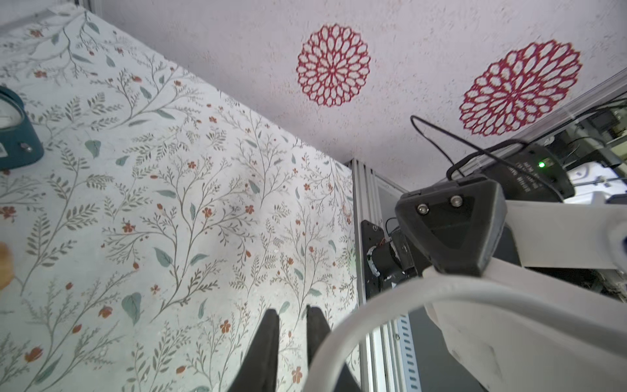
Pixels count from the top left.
<question>Estimate the distance between the camera and the point at (141, 249).
[A] 11 inches [B] 5 inches</question>
<answer>[A]</answer>
<question>please estimate depth for the point at (346, 37)
[A] 11 inches [B] 53 inches [C] 31 inches [D] 18 inches</question>
<answer>[D]</answer>
<question>Where along the depth axis is the point at (266, 99), counting from the camera?
[A] 10 inches [B] 23 inches [C] 15 inches</question>
<answer>[B]</answer>
